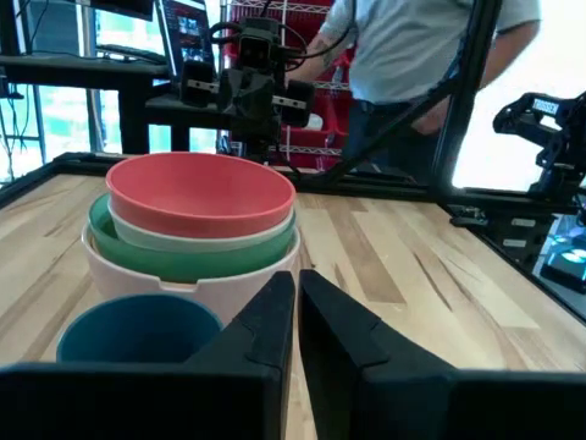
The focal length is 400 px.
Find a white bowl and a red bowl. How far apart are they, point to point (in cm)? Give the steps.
White bowl: pixel (144, 238), depth: about 26.5 cm
Red bowl: pixel (184, 194), depth: about 38.1 cm
Offset across the image: about 3.8 cm
Depth offset = 38.1 - 26.5 = 11.6 cm
Distance = sqrt(offset across the image^2 + depth offset^2) = sqrt(3.8^2 + 11.6^2) = 12.2 cm
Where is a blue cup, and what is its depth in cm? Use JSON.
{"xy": [151, 328], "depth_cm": 23.2}
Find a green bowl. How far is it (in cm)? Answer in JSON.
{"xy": [180, 268], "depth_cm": 26.8}
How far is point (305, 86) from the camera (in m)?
0.548
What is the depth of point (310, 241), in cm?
55.1
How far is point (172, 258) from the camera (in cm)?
26.6
